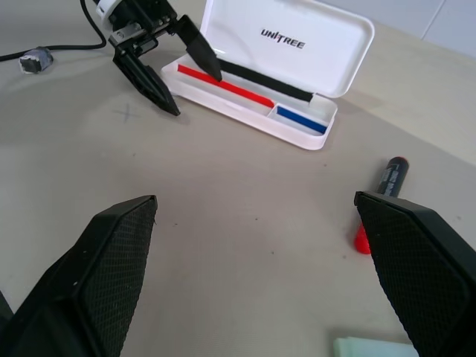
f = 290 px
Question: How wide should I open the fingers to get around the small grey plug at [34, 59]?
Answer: Approximately 0.034 meters.

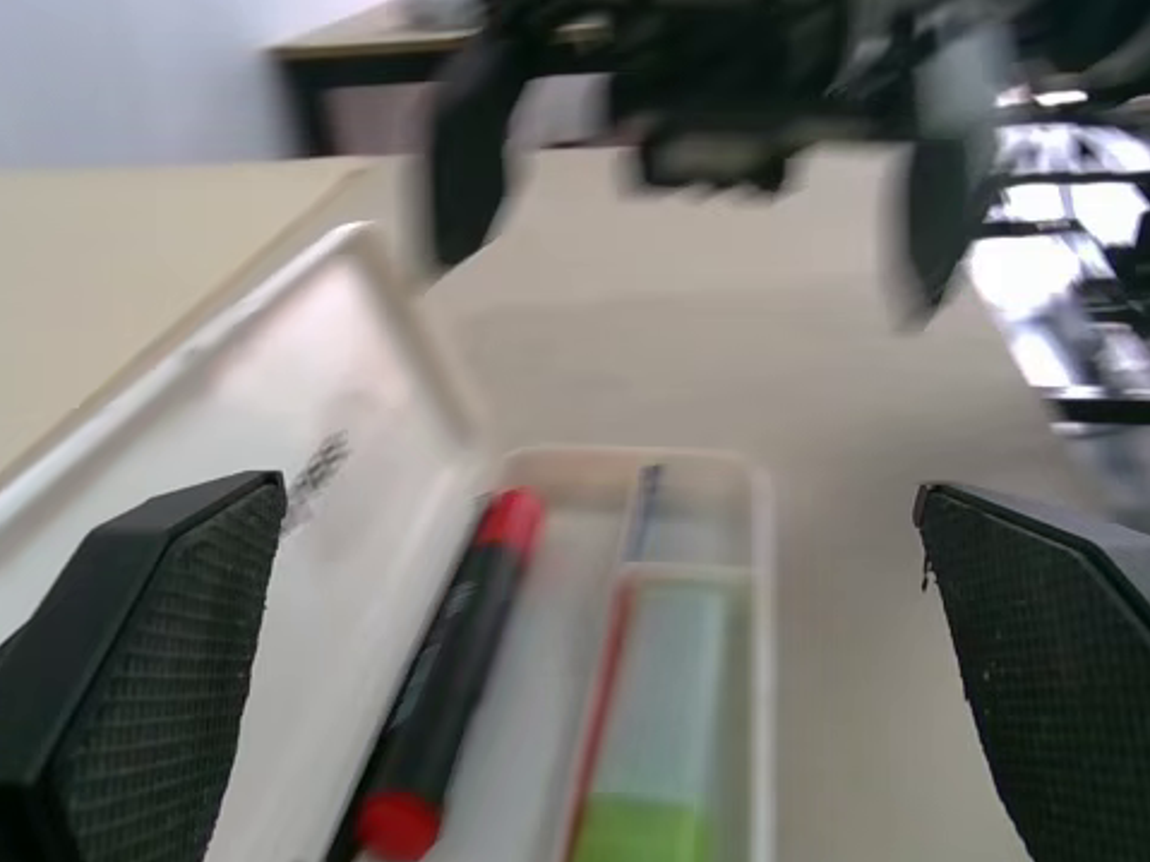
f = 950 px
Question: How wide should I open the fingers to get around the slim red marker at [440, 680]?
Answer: Approximately 0.022 meters.

